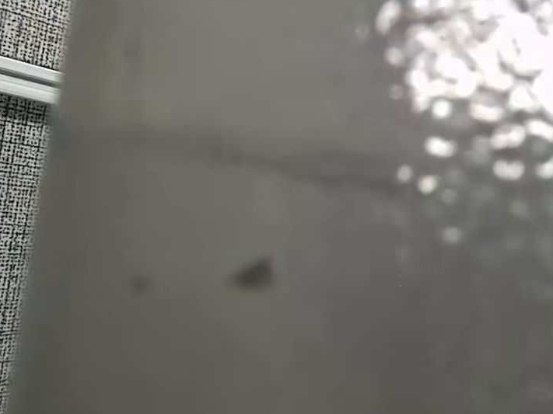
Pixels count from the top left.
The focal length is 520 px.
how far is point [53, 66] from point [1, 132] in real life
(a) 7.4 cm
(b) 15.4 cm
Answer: a
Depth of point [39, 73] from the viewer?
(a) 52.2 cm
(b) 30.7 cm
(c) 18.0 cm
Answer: a
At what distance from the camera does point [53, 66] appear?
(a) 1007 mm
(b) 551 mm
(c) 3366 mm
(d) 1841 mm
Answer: b
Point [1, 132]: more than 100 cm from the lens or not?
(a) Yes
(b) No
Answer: b
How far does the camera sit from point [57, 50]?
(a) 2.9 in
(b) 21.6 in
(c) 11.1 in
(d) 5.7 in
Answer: b
